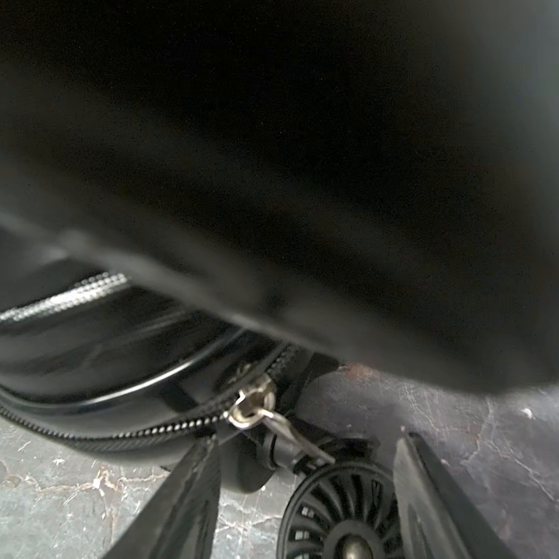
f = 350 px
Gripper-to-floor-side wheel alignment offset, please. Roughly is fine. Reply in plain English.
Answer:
For a straight-on approach to the floor-side wheel, shift the end effector 9 millimetres to the right and 34 millimetres down.
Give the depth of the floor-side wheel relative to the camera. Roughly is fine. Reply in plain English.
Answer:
By my estimate, the floor-side wheel is 113 millimetres from the camera.
